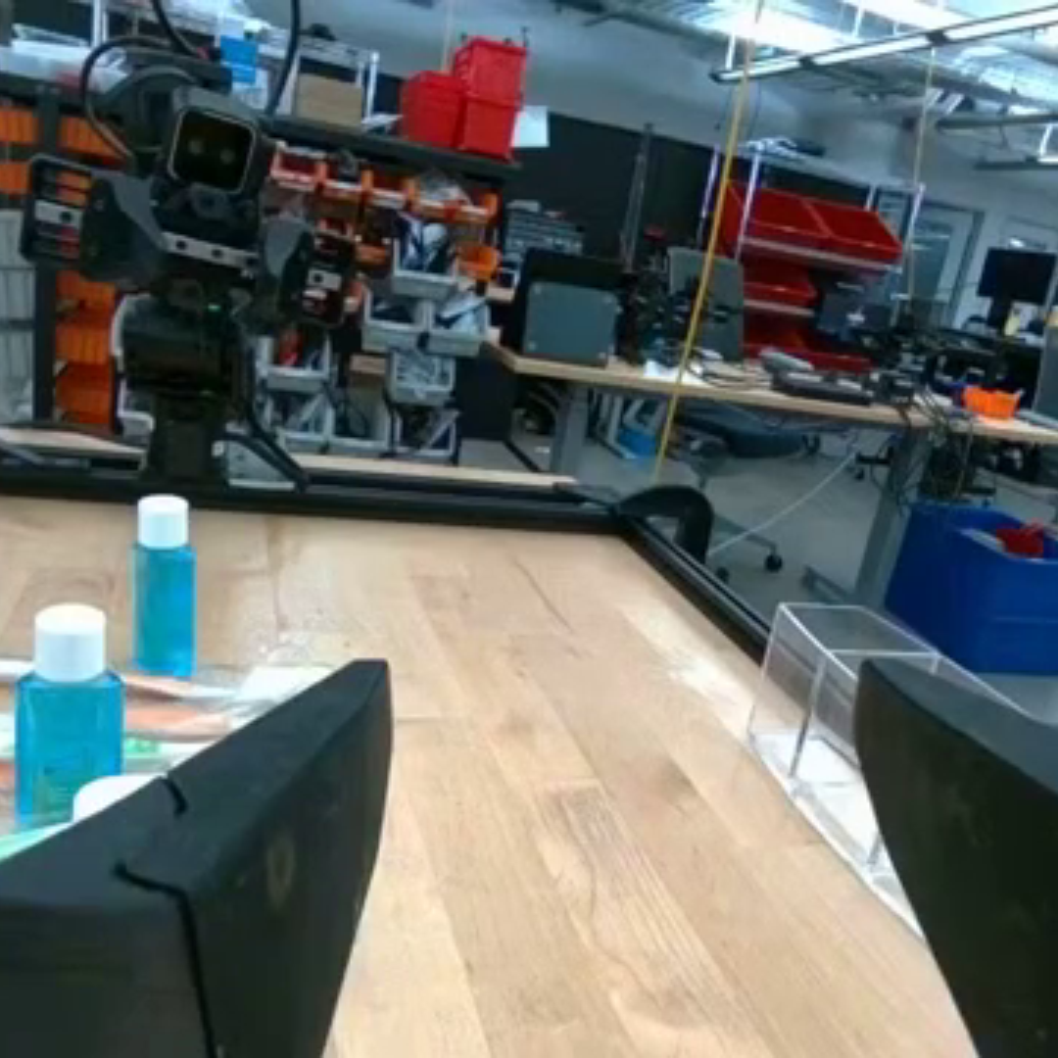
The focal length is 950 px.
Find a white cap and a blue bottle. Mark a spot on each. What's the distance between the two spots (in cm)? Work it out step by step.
White cap: pixel (72, 627), depth ≈ 32.2 cm
Blue bottle: pixel (66, 692), depth ≈ 32.6 cm
Offset across the image ≈ 2.3 cm
Depth offset = 32.6 - 32.2 = 0.4 cm
Distance = √(offset across the image² + depth offset²) = √(2.3² + 0.4²) = 2.3 cm
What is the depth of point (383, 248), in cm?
227.8
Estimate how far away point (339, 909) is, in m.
0.09
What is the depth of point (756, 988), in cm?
33.8
